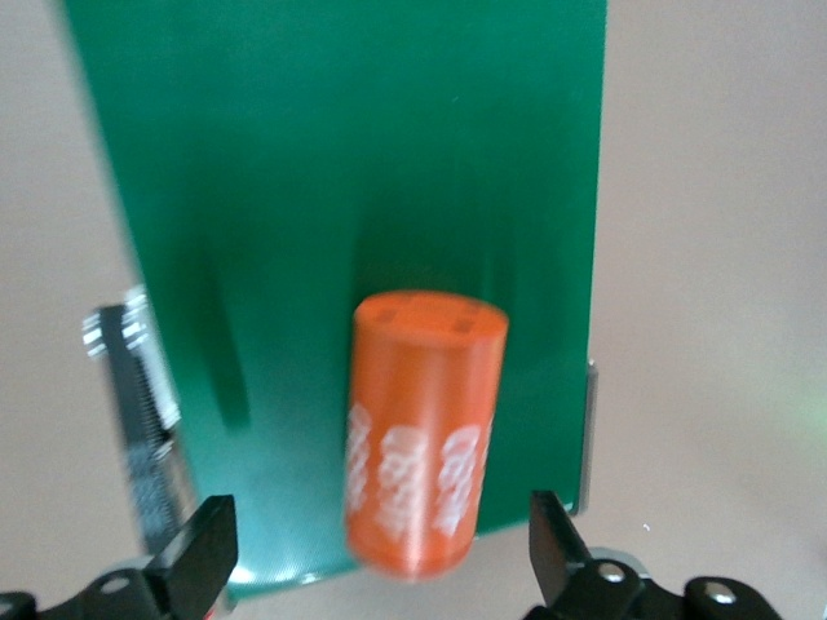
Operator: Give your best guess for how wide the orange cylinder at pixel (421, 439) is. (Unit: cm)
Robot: 4.3cm
